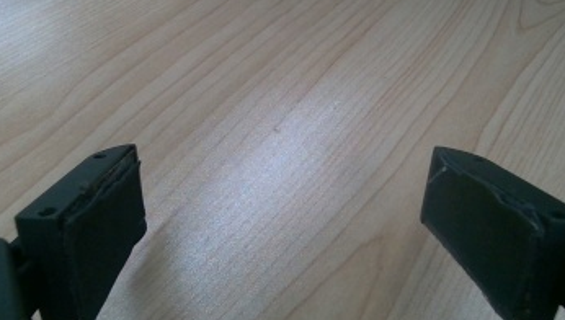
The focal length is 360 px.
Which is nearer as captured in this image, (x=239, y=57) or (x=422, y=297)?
(x=422, y=297)

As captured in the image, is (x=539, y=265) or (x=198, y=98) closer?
(x=539, y=265)

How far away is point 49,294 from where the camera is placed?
0.065 m

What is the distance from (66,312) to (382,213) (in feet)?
0.323

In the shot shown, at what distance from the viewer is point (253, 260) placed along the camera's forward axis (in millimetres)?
112

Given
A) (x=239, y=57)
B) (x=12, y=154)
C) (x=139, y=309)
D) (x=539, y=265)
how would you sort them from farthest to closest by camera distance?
(x=239, y=57)
(x=12, y=154)
(x=139, y=309)
(x=539, y=265)

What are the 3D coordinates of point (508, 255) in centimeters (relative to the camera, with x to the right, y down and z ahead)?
(4.6, 1.9, 7.4)

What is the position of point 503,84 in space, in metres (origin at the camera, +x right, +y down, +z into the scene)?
(0.098, -0.034, 0.164)

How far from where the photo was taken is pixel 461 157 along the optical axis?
0.092 meters

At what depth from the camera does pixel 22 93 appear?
0.135 m

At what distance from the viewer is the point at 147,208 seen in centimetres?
11.7

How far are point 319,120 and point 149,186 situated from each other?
0.070m

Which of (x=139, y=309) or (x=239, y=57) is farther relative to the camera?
(x=239, y=57)

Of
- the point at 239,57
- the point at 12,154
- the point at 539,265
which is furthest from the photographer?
the point at 239,57

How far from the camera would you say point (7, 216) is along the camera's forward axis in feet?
0.363

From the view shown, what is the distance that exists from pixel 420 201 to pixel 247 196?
6.2 cm

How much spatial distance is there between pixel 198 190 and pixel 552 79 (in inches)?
6.51

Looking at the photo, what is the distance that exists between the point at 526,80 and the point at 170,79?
15.8 cm

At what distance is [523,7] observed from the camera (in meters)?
0.195

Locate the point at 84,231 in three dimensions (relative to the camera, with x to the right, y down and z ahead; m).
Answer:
(-0.040, 0.014, 0.068)

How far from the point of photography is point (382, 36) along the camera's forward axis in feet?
0.565

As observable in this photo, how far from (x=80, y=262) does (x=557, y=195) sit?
0.518 feet

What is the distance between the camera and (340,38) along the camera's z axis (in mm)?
169
